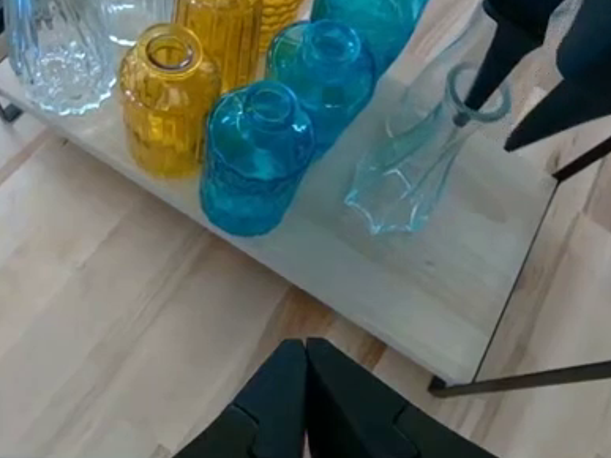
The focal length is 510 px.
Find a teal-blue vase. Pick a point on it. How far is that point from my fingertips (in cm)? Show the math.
Where the fingertips would meet: pixel (309, 364), depth ~ 11.0 cm
Teal-blue vase: pixel (319, 62), depth ~ 29.3 cm
Ahead = object depth - fingertip depth = 29.3 - 11.0 = 18.3 cm
Right of the fingertips ~ 2.3 cm
Down from the fingertips ~ -14.1 cm
Straight-line distance = sqrt(ahead**2 + right**2 + down**2) = sqrt(18.3**2 + 2.3**2 + (-14.1)**2) = 23.2 cm
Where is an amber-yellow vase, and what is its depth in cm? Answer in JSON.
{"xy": [169, 78], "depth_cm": 27.5}
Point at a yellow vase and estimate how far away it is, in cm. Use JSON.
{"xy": [218, 10], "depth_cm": 29.8}
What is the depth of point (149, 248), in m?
0.39
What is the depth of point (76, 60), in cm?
32.8
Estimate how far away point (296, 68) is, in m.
0.30
